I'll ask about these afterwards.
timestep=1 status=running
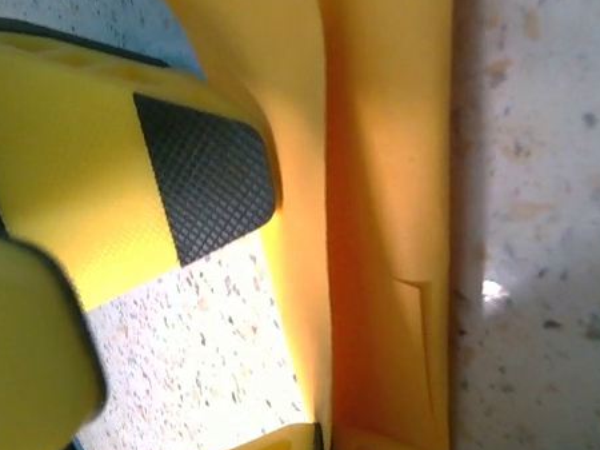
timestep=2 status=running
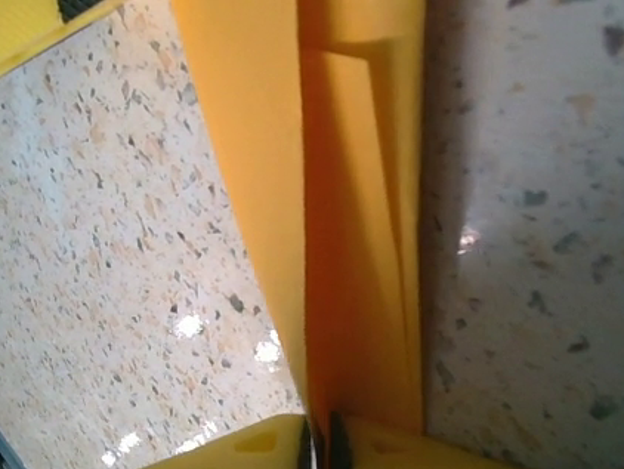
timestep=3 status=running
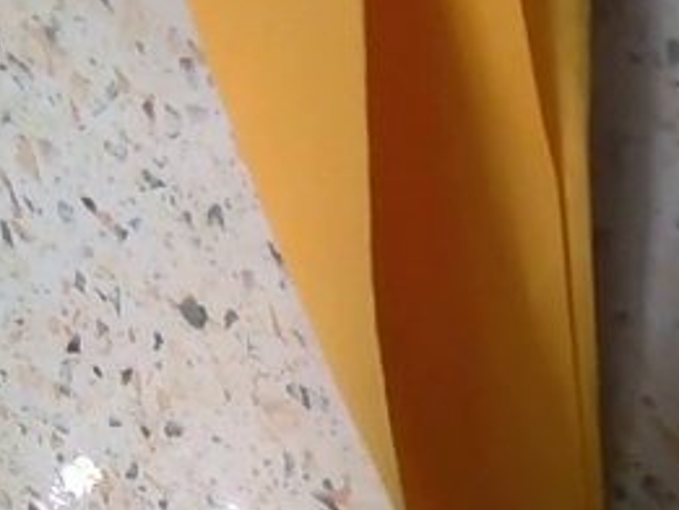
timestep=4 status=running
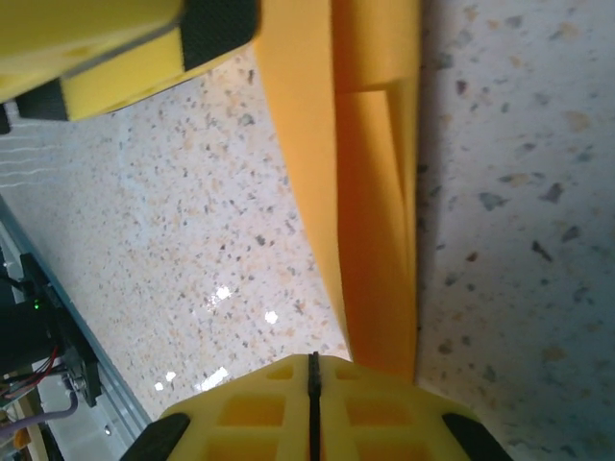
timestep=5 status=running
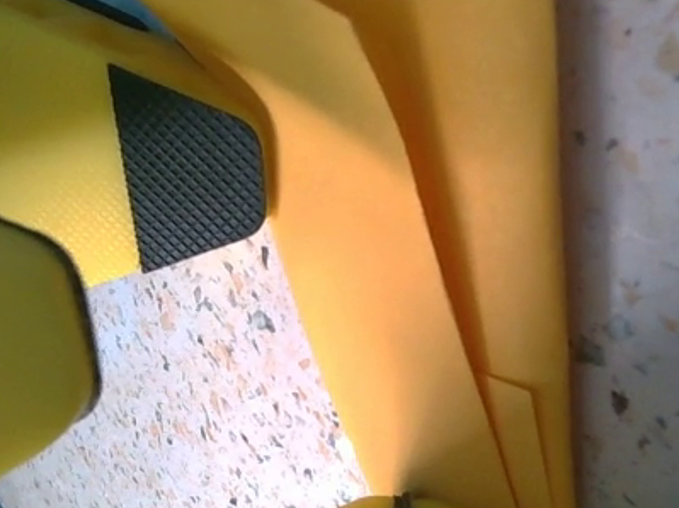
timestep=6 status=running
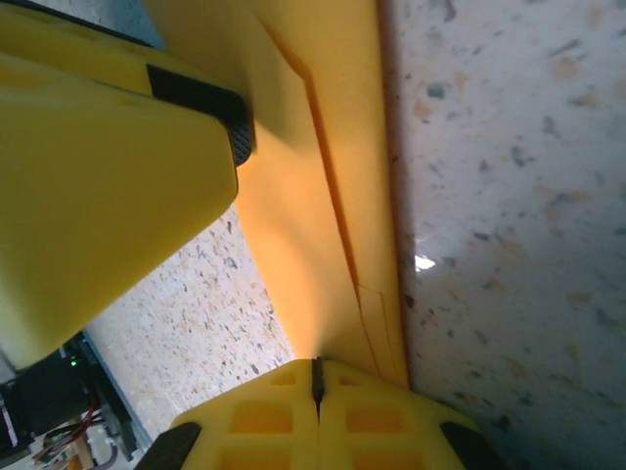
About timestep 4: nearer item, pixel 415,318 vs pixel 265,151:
pixel 415,318
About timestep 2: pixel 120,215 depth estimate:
4.9in
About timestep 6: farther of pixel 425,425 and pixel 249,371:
pixel 249,371
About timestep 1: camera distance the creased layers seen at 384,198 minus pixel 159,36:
-1.9in
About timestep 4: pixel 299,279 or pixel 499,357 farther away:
pixel 299,279
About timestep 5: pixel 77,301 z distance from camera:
1.9in
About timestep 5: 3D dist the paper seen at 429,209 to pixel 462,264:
0.3in
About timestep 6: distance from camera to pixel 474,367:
2.5in
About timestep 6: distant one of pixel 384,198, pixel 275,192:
pixel 275,192
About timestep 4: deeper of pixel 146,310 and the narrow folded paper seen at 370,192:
pixel 146,310
